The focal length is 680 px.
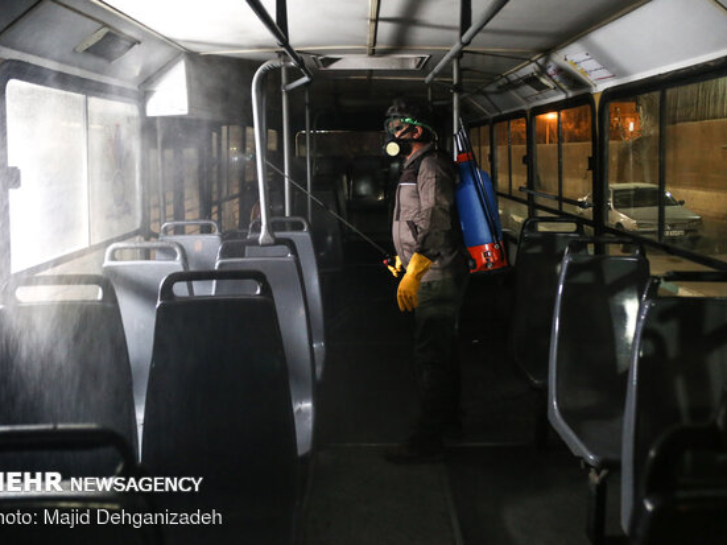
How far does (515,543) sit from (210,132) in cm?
516

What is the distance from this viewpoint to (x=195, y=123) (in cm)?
651

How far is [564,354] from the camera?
3179 mm

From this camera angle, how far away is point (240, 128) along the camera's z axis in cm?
810

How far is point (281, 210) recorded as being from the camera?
962cm

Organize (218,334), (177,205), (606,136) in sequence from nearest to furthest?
(218,334) < (606,136) < (177,205)

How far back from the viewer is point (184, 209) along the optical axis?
628cm

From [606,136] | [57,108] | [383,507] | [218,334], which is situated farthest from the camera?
[606,136]

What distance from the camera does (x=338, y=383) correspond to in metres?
5.16

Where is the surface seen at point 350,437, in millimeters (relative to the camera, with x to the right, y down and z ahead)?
(-80, 999, 4141)

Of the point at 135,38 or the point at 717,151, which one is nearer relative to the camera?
the point at 717,151

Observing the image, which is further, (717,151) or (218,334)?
(717,151)

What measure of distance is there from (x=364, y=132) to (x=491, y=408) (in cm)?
817

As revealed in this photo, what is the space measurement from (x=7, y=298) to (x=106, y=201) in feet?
8.95

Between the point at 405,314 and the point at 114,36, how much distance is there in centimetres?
399

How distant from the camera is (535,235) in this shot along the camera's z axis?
4.25 m

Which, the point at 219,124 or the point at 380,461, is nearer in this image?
the point at 380,461

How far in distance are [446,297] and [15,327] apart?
2.24 metres

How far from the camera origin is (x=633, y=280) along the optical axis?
11.0 ft

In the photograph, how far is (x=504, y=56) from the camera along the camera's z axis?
6190 mm

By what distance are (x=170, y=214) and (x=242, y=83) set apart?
5.49 ft

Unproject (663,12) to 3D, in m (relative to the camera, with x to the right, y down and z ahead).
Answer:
(1.62, -1.41, 3.71)

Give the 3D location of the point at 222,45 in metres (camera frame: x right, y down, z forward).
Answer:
(-1.15, -1.86, 5.59)
